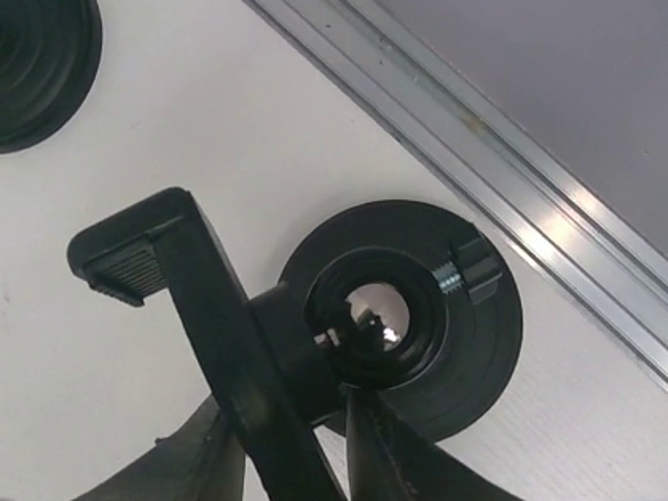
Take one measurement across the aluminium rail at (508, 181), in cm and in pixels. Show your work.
True size ≈ 3.9 cm
Edge pixels: (482, 211), (540, 145)
Size in the image = √((540 - 482)² + (211 - 145)²) = 88 px
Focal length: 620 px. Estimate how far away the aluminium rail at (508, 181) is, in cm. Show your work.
Distance from the camera = focal length · true size / size in the image = 620 · 3.9 / 88 = 27.5 cm
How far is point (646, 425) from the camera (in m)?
0.27
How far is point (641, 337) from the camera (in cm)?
27.7
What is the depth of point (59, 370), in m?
0.32
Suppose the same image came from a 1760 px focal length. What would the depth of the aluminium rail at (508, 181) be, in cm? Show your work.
Distance from the camera = focal length · true size / size in the image = 1760 · 3.9 / 88 = 78.0 cm
